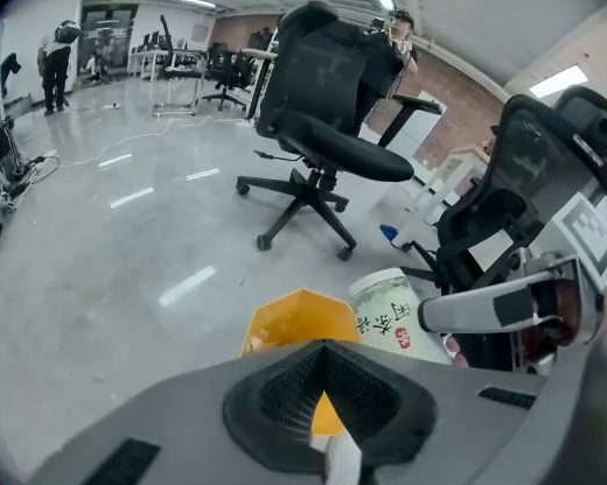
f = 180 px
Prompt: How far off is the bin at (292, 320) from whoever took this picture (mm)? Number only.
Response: 379

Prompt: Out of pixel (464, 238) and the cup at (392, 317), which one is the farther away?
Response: pixel (464, 238)

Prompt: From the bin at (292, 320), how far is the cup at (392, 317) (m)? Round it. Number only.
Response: 0.31

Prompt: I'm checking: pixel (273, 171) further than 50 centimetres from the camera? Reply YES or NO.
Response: YES

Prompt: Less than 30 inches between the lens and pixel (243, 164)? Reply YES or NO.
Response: NO

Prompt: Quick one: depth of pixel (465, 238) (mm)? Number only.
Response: 525

